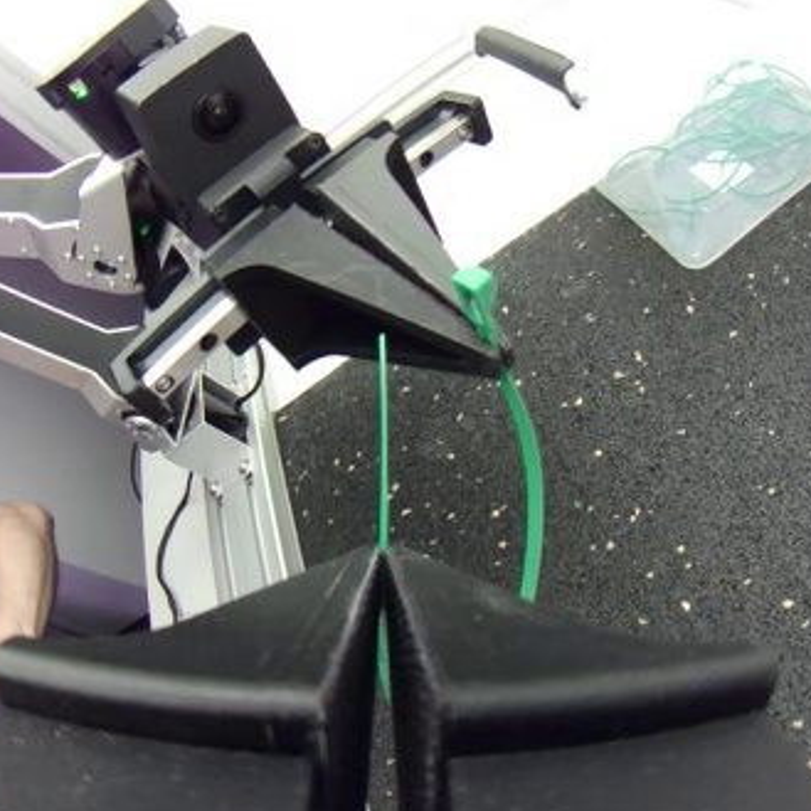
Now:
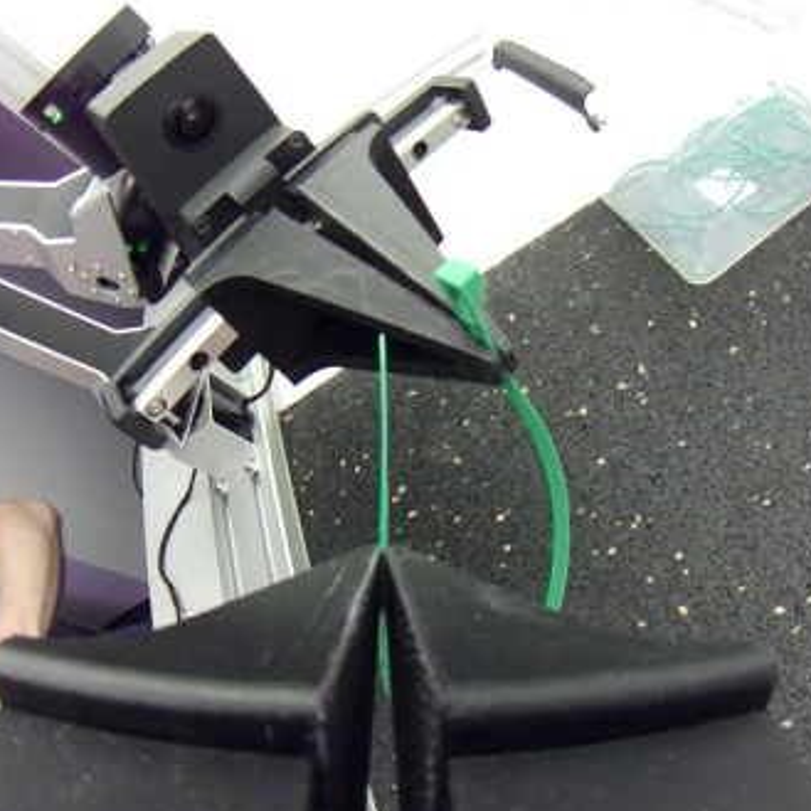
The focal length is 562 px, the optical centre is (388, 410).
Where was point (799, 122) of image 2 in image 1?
[794, 102]
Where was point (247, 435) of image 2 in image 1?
[241, 435]
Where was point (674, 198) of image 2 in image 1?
[668, 183]
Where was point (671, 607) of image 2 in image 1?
[673, 603]
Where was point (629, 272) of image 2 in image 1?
[624, 259]
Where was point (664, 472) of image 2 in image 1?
[663, 462]
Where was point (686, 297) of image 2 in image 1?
[683, 282]
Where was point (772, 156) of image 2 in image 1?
[768, 137]
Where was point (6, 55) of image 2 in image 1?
out of view
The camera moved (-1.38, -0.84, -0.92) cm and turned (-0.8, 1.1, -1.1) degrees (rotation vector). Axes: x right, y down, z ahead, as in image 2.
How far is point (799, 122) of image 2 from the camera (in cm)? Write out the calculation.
Match in image 1: (794, 102)
Lens distortion: too large to triangulate
Depth ≈ 33.4 cm
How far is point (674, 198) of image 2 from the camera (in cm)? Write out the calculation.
Match in image 1: (668, 183)
Lens distortion: too large to triangulate
Depth ≈ 38.5 cm
